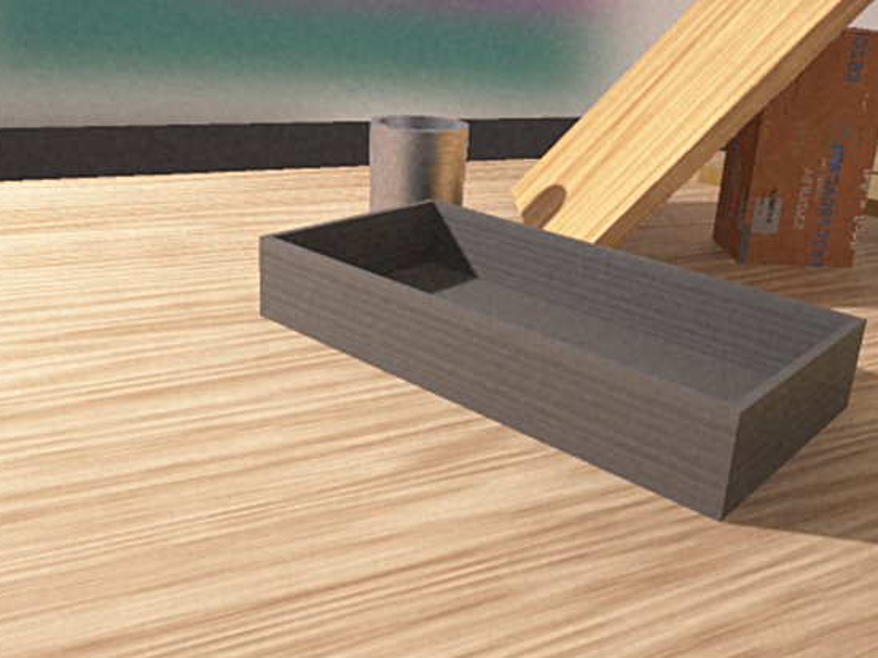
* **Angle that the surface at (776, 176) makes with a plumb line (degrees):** 0°
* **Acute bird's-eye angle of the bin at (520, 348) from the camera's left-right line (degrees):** 42°
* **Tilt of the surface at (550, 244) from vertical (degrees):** 1°
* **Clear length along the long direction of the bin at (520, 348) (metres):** 0.18 m
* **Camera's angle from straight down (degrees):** 68°
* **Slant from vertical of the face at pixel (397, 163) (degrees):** 1°
